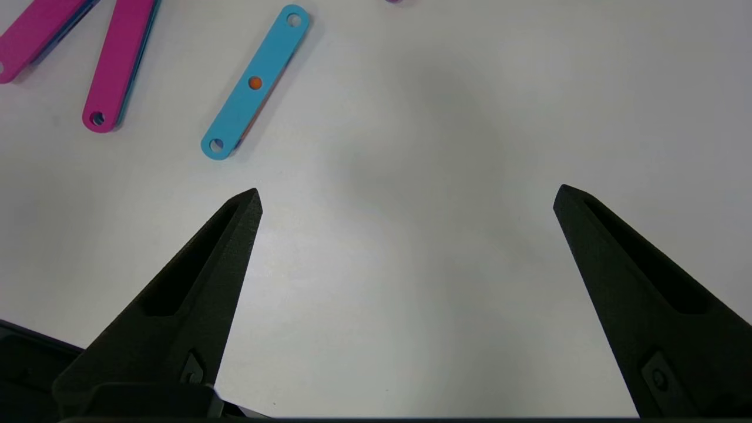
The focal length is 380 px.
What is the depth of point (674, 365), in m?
0.075
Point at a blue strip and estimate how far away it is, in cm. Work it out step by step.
Position in the image: (280, 43)
Opposite edges: (242, 74), (270, 91)
Span in pixels = √((270 - 242)² + (91 - 74)²) = 33 px
Real span ≈ 2.1 cm
Distance = focal length · real span / span in pixels = 380 · 2.1 / 33 = 24.2 cm
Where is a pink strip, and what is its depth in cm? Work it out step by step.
Position in the image: (129, 24)
Opposite edges: (99, 58), (133, 68)
Span in pixels = √((133 - 99)² + (68 - 58)²) = 35 px
Real span ≈ 2.2 cm
Distance = focal length · real span / span in pixels = 380 · 2.2 / 35 = 23.9 cm
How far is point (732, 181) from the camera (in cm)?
31.7
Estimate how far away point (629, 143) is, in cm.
30.4
